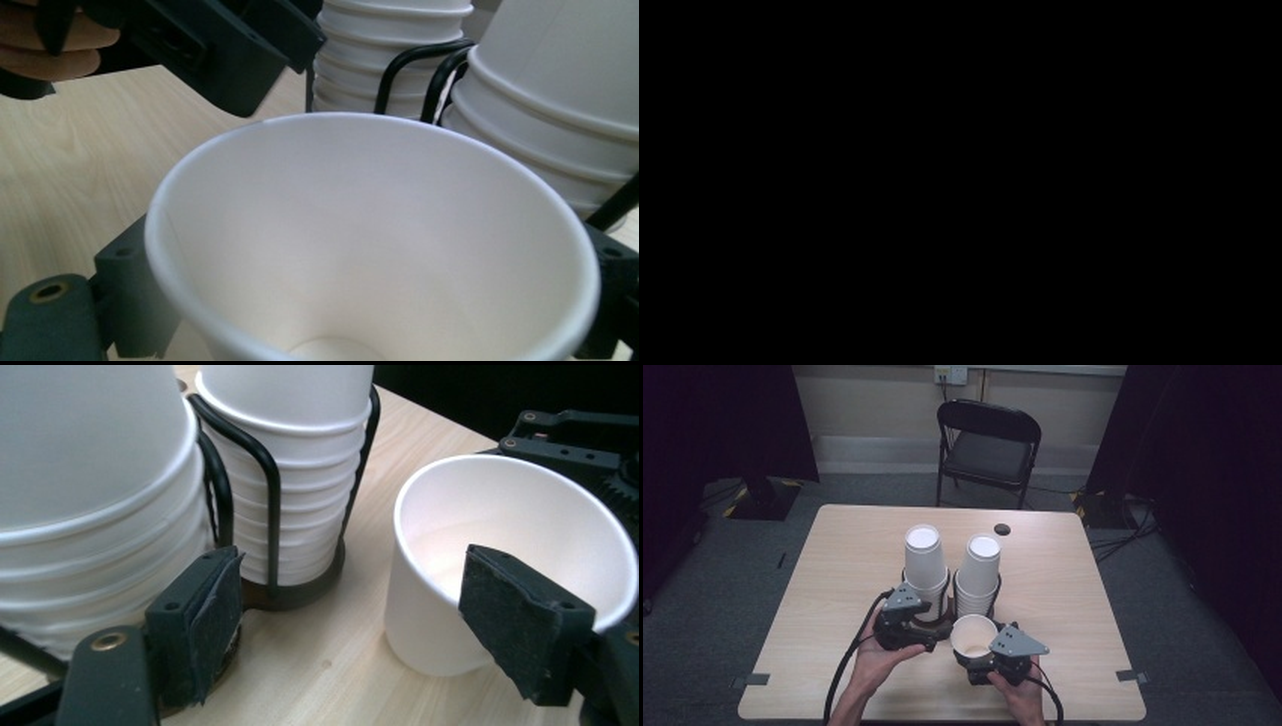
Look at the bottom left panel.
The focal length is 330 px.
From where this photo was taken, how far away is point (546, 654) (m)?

0.07 metres

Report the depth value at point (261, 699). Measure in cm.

19 centimetres

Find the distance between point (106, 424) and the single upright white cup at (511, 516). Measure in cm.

18 centimetres

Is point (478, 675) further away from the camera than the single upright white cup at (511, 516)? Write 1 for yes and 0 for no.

1

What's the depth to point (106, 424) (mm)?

77 millimetres

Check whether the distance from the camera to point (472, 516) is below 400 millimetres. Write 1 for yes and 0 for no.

1

